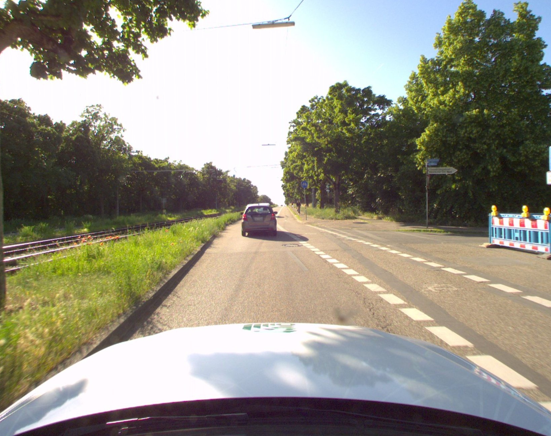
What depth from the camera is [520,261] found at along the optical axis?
26.4 feet

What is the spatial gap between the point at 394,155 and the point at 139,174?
131 ft

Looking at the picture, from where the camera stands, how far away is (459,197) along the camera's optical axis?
1889 cm

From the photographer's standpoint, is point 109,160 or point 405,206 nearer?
point 405,206

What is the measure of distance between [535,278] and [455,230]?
10.6 m

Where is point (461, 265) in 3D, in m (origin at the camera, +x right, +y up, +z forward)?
(4.30, -1.06, 7.73)

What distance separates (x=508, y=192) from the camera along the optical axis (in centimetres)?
1728

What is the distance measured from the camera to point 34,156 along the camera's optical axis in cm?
2880

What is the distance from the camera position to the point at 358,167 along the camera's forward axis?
3160 centimetres

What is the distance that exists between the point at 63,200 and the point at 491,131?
41357 millimetres

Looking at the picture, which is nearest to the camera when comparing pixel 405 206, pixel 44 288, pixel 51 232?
pixel 44 288

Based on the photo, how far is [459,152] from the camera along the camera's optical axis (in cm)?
1787

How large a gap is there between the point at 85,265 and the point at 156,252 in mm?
1522

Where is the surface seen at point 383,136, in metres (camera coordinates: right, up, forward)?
(8.02, 6.06, 24.25)

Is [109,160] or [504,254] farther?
[109,160]

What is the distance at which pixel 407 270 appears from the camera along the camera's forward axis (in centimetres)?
718

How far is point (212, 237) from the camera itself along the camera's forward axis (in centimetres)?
1364

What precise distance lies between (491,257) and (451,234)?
6.89 m

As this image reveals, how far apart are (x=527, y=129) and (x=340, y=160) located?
11652 mm

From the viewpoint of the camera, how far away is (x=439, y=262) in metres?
8.08

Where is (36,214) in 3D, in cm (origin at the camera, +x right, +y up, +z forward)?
(-2692, 37, 3556)

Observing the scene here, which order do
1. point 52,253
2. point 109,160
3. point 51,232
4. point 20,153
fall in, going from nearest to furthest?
point 52,253 < point 51,232 < point 20,153 < point 109,160

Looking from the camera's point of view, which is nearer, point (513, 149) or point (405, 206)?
point (513, 149)
